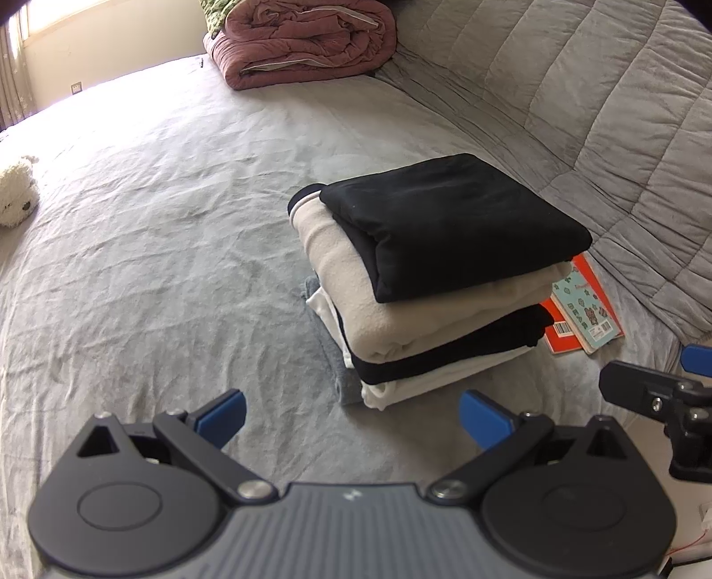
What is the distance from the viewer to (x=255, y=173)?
0.474m

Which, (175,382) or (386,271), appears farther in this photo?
(175,382)

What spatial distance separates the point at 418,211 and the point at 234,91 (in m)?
0.808

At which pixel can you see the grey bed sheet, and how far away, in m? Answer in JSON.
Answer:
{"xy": [155, 249], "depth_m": 0.370}

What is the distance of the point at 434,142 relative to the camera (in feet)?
1.898

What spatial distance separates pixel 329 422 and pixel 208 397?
0.370 ft

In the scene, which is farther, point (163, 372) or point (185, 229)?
point (185, 229)

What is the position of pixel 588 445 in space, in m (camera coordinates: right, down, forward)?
(0.060, 0.033, 0.063)

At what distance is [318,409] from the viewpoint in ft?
0.938

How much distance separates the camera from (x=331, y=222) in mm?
241

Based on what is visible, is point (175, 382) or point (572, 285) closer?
point (175, 382)

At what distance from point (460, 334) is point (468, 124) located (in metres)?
0.594

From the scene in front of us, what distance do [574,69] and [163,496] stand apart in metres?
0.748

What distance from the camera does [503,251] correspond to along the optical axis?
7.36 inches

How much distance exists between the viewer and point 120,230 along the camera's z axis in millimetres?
383

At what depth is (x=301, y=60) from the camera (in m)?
0.716

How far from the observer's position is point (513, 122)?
0.553 m

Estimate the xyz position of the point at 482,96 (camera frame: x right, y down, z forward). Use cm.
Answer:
(29.8, -49.3, 60.0)
